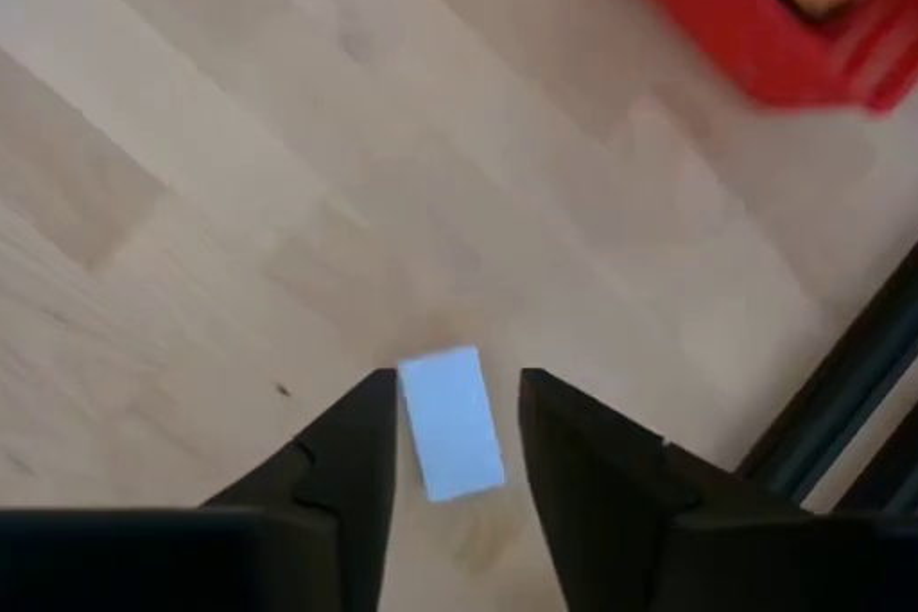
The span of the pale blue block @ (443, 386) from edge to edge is 35 mm.
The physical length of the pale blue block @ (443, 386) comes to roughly 61 mm.
